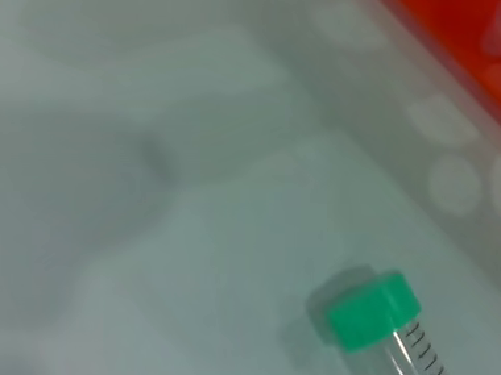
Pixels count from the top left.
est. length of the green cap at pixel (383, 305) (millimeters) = 21
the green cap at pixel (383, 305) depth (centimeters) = 18.2
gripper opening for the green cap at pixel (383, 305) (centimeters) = 1.3
